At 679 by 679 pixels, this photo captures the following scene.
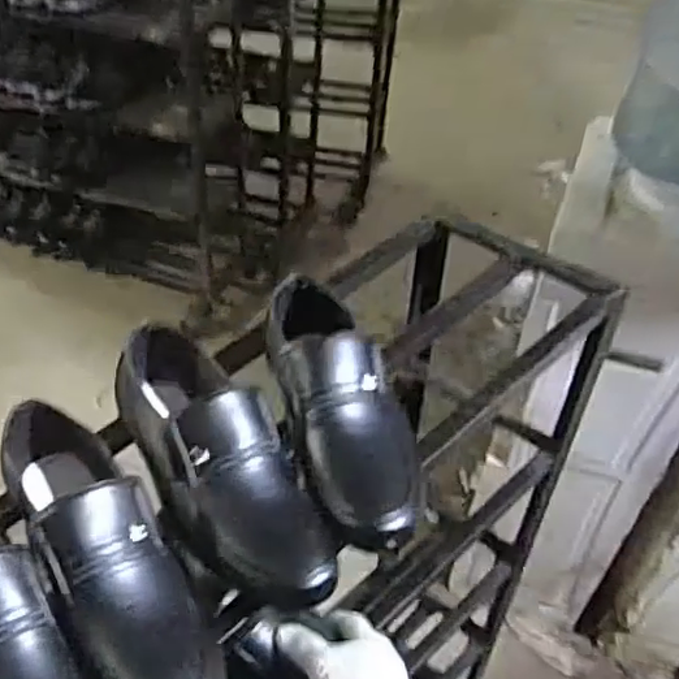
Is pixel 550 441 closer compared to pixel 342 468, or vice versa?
pixel 342 468

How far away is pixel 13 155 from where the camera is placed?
2451 millimetres

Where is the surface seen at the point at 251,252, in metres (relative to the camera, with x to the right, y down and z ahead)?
(-0.289, -0.263, 2.521)

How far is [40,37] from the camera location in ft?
7.340

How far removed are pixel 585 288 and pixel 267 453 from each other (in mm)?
404

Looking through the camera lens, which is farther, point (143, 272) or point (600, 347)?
point (143, 272)

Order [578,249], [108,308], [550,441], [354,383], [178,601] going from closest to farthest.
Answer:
[178,601]
[354,383]
[550,441]
[578,249]
[108,308]

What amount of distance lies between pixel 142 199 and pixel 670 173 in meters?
1.582

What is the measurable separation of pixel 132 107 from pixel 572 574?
1604 millimetres

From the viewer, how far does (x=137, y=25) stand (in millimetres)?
2067

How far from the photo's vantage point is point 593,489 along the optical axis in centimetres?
145.6

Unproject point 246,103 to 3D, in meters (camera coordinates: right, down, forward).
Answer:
(-0.292, -0.683, 2.438)

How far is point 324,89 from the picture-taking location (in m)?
2.837

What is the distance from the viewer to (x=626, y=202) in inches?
47.19

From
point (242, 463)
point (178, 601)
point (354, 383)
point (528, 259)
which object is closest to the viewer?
point (178, 601)

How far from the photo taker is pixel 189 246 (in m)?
2.353

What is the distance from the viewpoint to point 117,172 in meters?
2.343

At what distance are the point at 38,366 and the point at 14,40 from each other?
3.237 feet

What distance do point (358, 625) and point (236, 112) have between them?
1.999 metres

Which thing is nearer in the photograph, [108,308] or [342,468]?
[342,468]

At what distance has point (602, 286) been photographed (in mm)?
812

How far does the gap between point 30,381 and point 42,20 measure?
1.107m

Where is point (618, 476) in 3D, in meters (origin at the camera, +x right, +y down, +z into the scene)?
(0.472, 0.244, 1.398)
